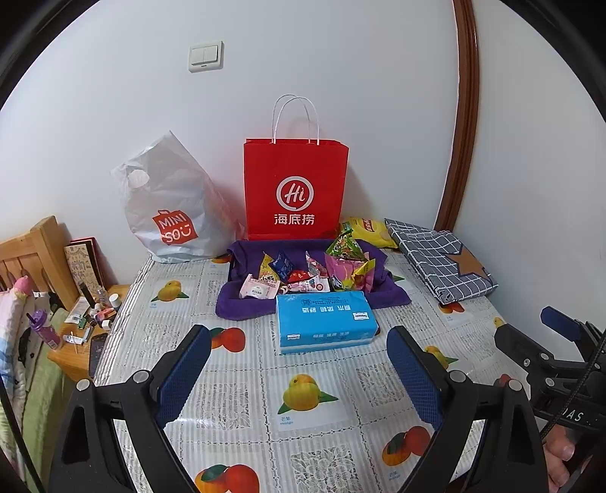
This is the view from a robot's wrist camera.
[request] Would a person carrying the white logo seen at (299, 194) over to the white plastic bag seen at (175, 211) have to move it toward the right or the left side of the photo?
[reply] left
[request] With respect to the white plastic bag seen at (175, 211), is the purple towel seen at (386, 295) on the right or the left as seen in the photo?
[reply] right
[request] Toward the yellow chip bag seen at (373, 231): does the purple towel seen at (386, 295) go closer to the camera or farther from the camera?
[reply] farther
[request] If you use the white plastic bag seen at (175, 211) as a reference, is the yellow chip bag seen at (373, 231) on the left or the right in the photo?
[reply] right
